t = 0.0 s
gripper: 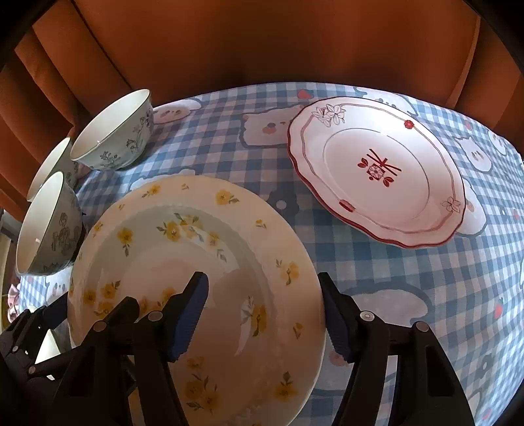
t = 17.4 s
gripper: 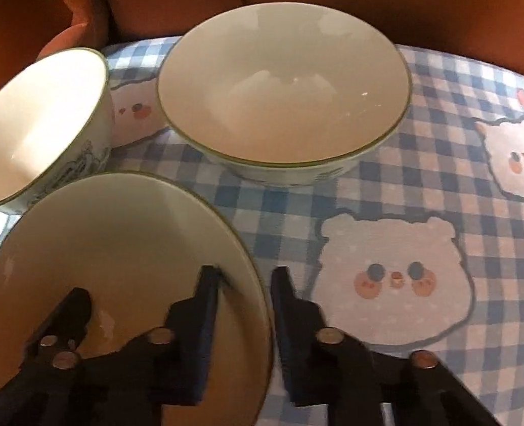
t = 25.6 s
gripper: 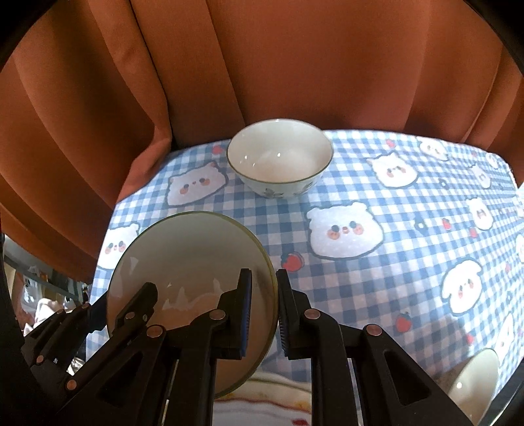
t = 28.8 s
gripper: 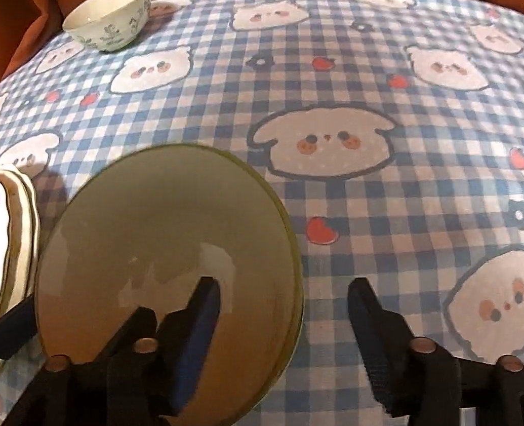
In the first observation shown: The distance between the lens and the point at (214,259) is 13.4 centimetres.
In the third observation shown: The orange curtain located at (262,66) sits 22.9 centimetres from the camera.
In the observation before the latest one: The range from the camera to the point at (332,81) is 25.2 centimetres.
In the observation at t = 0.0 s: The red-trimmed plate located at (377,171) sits 16.0 centimetres from the camera.
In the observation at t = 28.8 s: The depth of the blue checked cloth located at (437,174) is 21.8 centimetres.
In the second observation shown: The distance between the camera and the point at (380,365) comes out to 7.2 centimetres.
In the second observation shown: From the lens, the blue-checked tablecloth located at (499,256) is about 15.8 centimetres away.
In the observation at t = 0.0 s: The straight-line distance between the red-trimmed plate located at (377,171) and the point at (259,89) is 20.8 centimetres.
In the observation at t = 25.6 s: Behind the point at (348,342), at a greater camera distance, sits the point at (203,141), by 28.2 centimetres.
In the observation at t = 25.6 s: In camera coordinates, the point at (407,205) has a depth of 24.4 centimetres.
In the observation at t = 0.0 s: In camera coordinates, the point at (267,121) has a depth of 21.6 centimetres.
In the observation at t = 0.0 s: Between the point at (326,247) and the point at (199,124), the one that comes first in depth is the point at (326,247).
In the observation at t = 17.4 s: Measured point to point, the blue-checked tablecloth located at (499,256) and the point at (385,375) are 15.1 centimetres apart.
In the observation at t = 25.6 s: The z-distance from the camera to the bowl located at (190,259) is 15.7 centimetres.
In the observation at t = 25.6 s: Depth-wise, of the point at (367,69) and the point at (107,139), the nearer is the point at (367,69).
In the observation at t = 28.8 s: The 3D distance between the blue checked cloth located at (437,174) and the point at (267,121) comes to 14.7 centimetres.
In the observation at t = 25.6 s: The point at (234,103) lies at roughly 28.2 centimetres from the camera.
